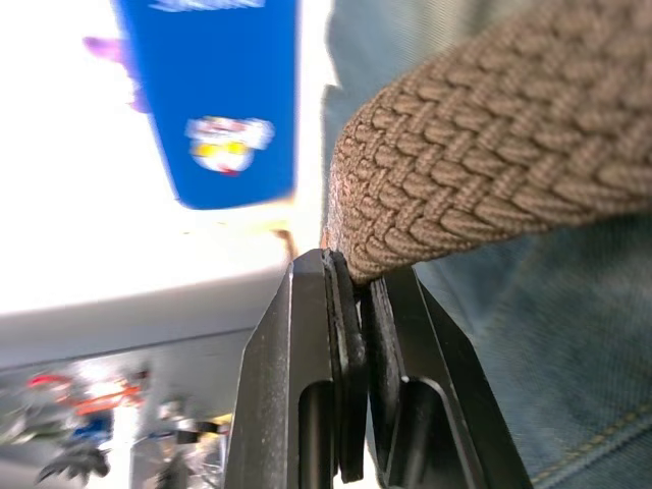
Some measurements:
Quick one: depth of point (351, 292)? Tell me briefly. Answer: 6.8 centimetres or so.
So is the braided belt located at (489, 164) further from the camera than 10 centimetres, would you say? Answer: No.
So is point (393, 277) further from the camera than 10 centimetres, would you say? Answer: No.
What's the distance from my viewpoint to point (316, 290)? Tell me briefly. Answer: 6.7 centimetres, roughly.
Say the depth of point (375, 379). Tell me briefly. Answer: Maybe 6.5 centimetres.
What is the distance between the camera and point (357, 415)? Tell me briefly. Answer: 6.3 centimetres.
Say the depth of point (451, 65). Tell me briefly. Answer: About 6.1 centimetres.
